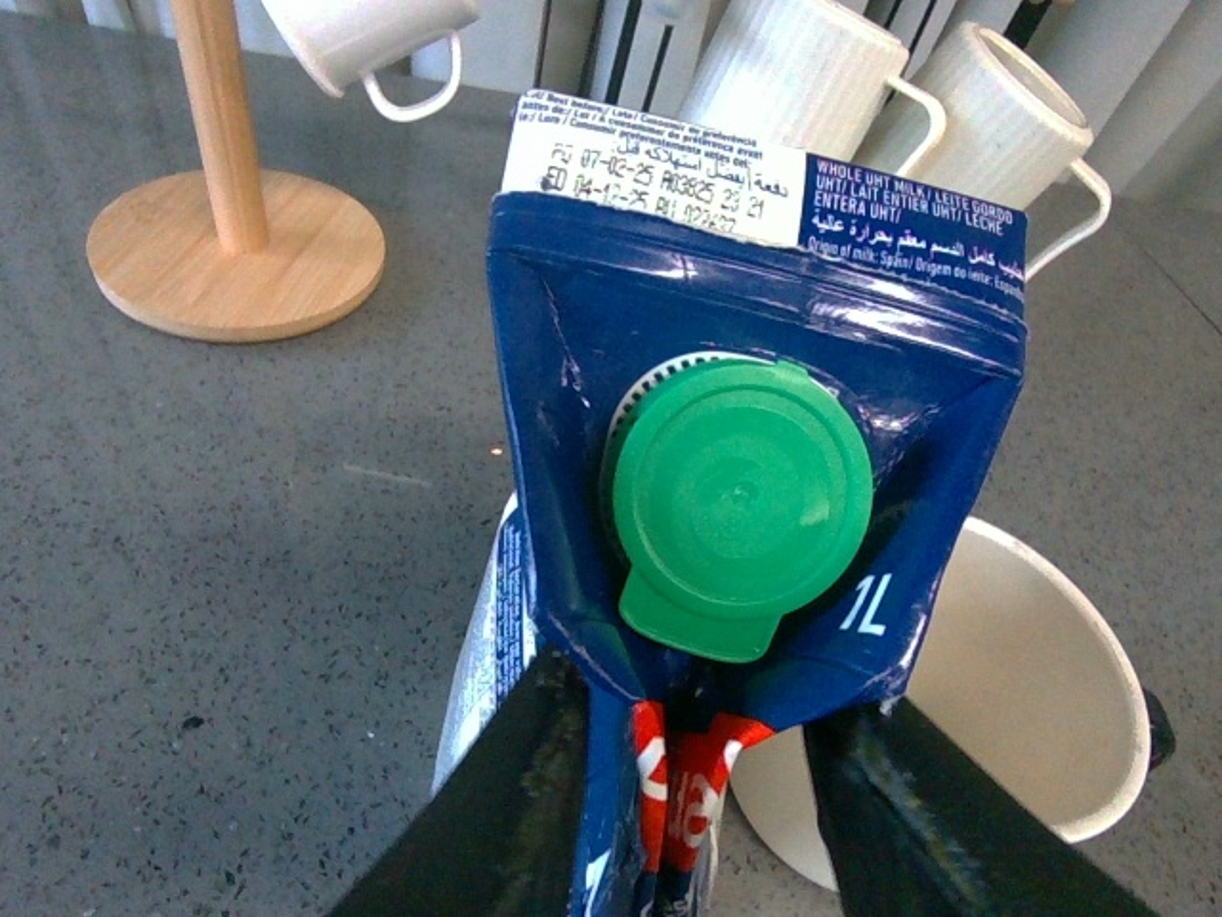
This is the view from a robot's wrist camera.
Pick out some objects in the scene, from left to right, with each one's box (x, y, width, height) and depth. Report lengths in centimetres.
wooden mug holder: [86, 0, 300, 342], 34.7 cm
white mug: [678, 0, 267, 176], 29.2 cm
white mug: [731, 518, 420, 372], 23.2 cm
white mug: [855, 23, 256, 254], 30.1 cm

